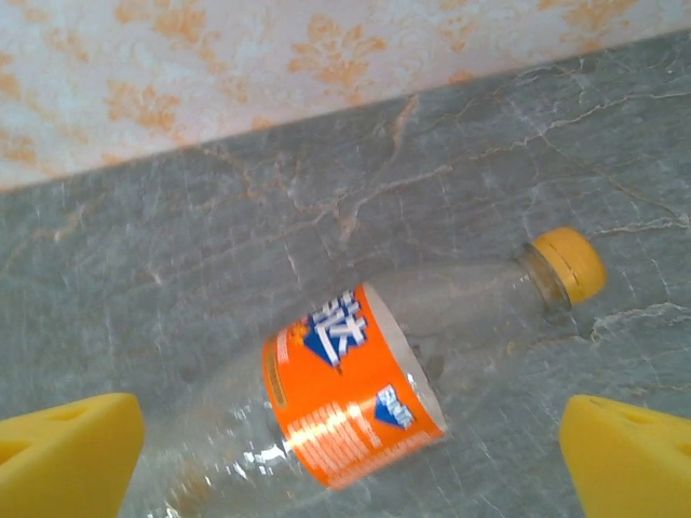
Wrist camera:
- For my depth test, please say which of the patterned wall at column 216, row 76 and the orange-labelled plastic bottle at column 356, row 389 is the farther object.
- the patterned wall
- What's the range from the camera to the yellow cap at column 570, row 262?
- about 15.8 centimeters
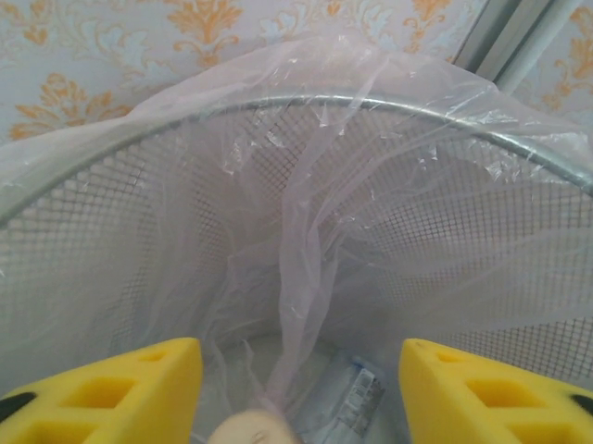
- For my depth test, please say which of the bin at column 390, row 241 and the bottle at column 357, row 393 is the farther object.
- the bottle
- What's the range from the camera to the spot at pixel column 252, row 30?
- about 18.7 centimeters
